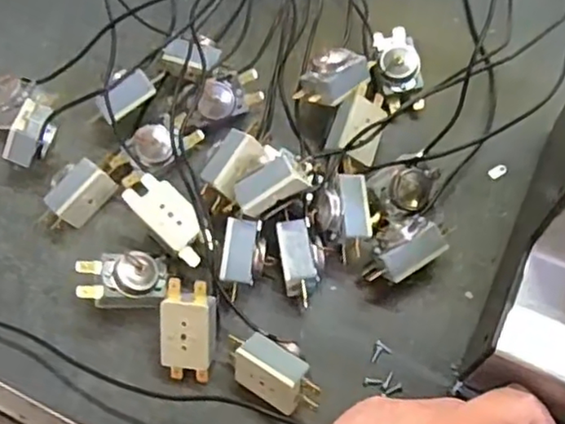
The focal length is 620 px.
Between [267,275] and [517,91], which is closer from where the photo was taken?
[267,275]

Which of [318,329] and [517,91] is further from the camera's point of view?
[517,91]

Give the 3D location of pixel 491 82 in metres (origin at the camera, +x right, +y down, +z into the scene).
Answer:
(0.140, -0.087, 0.421)

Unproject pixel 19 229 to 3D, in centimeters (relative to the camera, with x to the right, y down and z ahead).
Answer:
(-17.0, 1.1, 40.1)

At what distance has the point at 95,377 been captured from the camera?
0.358 meters

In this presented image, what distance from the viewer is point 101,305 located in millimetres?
354

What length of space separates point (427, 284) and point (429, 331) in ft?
0.093

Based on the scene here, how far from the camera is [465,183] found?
0.400 meters

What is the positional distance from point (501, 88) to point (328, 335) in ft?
0.664

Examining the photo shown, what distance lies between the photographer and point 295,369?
325 mm

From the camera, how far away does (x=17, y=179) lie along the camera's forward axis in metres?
0.414

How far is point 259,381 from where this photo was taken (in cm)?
33.3

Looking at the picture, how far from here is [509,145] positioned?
0.404 meters

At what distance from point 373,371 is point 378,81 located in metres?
0.187

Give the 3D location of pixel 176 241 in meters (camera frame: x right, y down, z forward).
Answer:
(-0.062, 0.017, 0.361)

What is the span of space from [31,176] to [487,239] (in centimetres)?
29.8

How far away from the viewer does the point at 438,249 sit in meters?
0.352

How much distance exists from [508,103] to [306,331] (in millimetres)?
201

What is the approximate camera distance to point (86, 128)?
0.421 m

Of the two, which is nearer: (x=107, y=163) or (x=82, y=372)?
(x=82, y=372)

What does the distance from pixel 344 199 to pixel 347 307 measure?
0.214 feet
